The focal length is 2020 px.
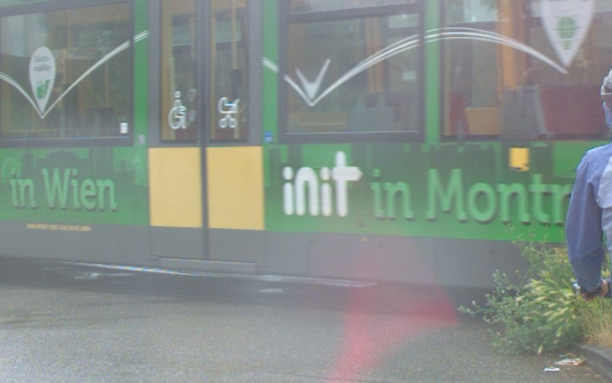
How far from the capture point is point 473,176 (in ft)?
44.3

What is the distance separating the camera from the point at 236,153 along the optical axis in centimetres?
1568

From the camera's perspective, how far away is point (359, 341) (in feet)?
43.3

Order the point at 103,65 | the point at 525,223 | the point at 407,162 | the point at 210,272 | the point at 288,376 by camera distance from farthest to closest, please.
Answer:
the point at 103,65 > the point at 210,272 > the point at 407,162 > the point at 525,223 > the point at 288,376

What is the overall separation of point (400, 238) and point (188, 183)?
2.63 meters

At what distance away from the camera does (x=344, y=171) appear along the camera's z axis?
14634 mm

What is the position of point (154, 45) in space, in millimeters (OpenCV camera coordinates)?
(-1240, -1194, 16546)

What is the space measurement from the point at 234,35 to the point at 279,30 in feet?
6.54

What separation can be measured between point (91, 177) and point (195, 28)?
5.47ft

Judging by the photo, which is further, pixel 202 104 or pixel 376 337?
pixel 202 104

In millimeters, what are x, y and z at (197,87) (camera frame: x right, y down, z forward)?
(-859, -818, 15919)

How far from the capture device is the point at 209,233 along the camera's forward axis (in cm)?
1611

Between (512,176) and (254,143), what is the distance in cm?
285

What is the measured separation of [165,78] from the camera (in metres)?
16.7

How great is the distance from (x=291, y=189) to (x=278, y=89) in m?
0.75

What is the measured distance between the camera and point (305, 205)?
49.2 ft

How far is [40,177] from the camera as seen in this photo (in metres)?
18.0

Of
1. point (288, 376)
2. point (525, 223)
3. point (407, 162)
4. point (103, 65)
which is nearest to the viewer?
point (288, 376)

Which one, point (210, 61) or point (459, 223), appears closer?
point (459, 223)

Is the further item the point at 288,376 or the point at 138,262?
the point at 138,262

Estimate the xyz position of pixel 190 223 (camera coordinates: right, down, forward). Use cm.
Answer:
(-92, 25, 1619)

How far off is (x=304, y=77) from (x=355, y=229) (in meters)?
1.30

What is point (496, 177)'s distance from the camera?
43.8 ft
